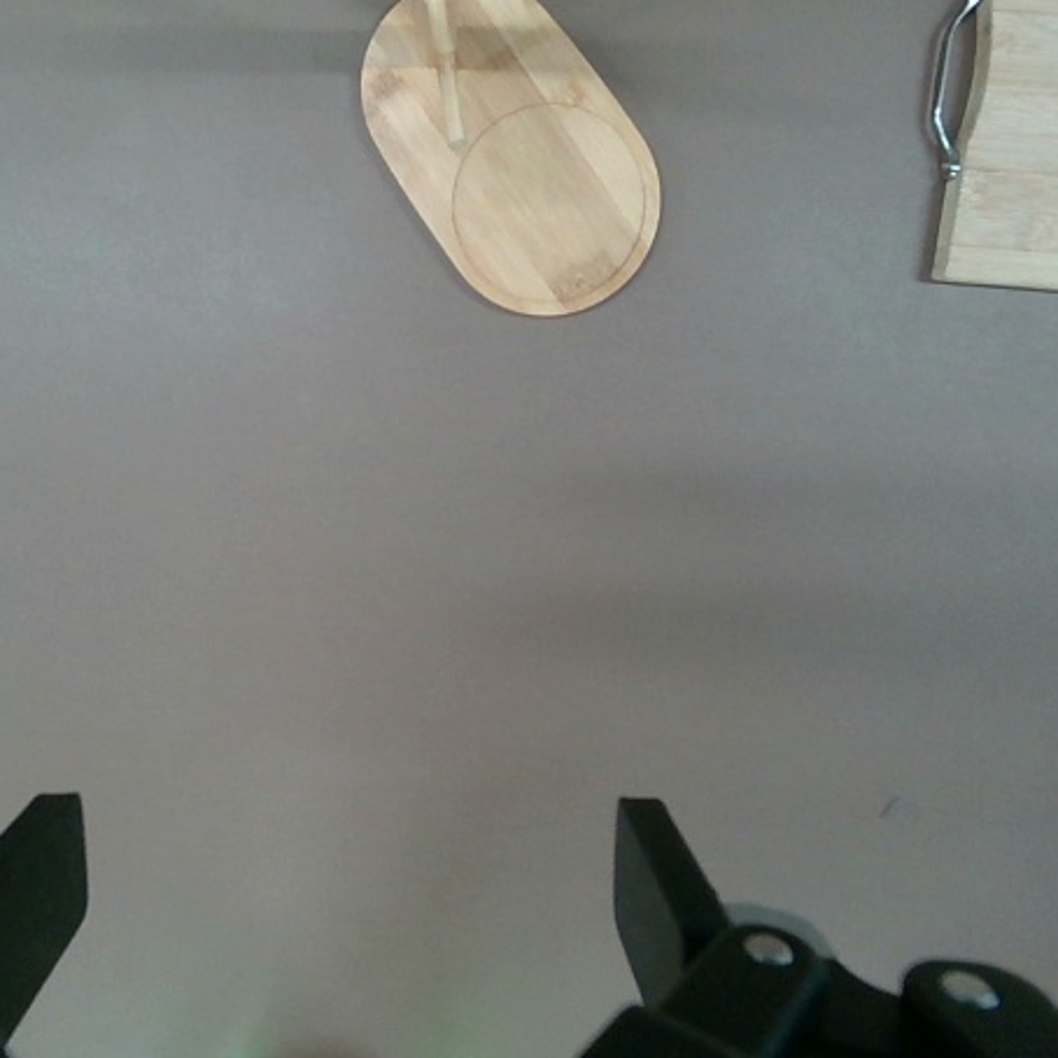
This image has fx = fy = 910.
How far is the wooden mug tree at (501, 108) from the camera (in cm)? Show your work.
Real size ≈ 13.2 cm
Edges: (400, 180), (579, 54)
Size in pixels = sqrt((579 - 400)^2 + (180 - 54)^2) = 219 px
Depth = focal length * real size / size in pixels = 910 * 13.2 / 219 = 54.8 cm
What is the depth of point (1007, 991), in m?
0.094
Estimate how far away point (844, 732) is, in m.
0.620
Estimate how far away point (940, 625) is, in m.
0.606
